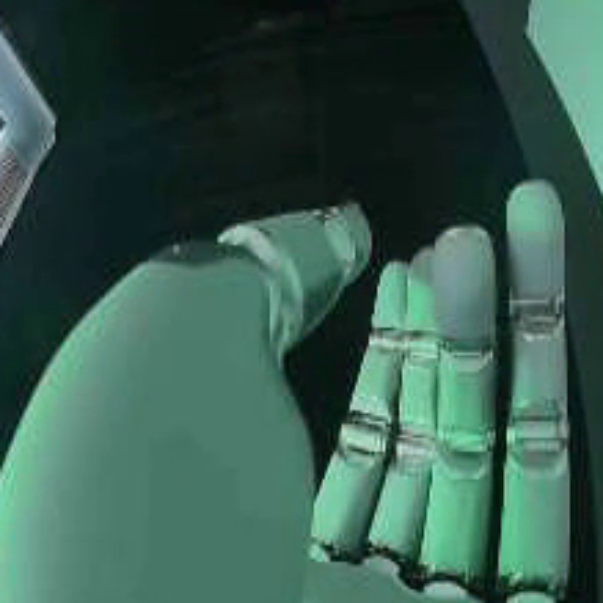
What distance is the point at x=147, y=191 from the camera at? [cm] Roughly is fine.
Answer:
79 centimetres
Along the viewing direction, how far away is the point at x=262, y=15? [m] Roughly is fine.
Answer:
0.87 metres
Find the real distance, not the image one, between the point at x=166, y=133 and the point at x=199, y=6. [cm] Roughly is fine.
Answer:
31 centimetres
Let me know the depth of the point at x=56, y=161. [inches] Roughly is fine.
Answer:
40 inches
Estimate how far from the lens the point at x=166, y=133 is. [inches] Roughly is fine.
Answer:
34 inches
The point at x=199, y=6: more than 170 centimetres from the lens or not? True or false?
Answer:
False
